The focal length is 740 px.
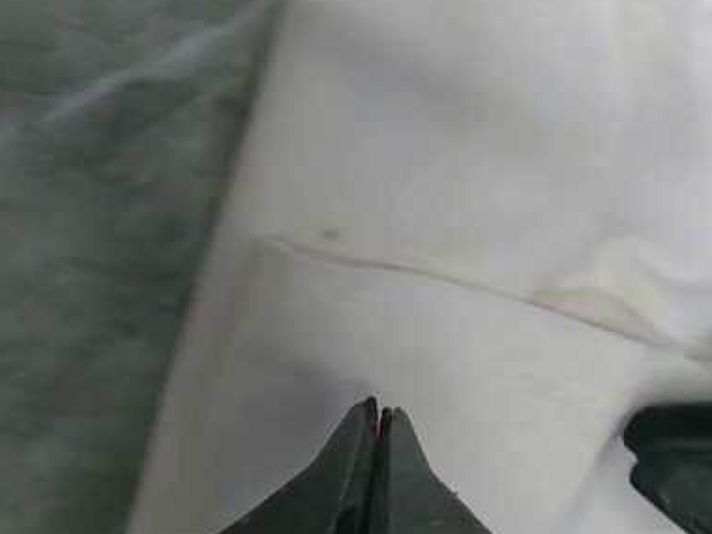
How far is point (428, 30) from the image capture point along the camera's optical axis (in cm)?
15.2

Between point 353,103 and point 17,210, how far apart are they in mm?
65

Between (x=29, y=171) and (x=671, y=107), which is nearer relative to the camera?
(x=29, y=171)

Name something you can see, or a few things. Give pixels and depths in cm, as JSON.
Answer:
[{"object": "white cloth", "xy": [602, 126], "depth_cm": 17.6}]

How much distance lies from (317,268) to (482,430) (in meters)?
0.064

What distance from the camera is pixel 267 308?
0.152m

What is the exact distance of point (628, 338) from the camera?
0.193 metres

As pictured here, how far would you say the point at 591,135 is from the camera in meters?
0.175

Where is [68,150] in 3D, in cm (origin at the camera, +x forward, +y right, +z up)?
(12.9, -4.8, 1.9)

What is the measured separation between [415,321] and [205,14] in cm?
7.6

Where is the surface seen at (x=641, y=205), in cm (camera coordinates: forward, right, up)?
(19.3, 7.6, 1.7)

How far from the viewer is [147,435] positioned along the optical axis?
15.2 cm

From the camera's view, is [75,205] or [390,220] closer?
[75,205]

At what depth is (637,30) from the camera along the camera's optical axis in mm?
174

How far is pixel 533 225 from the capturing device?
0.178 meters

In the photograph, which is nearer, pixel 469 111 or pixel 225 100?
pixel 225 100

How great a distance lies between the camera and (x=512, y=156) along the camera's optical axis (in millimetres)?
169

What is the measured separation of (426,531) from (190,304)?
0.081 metres
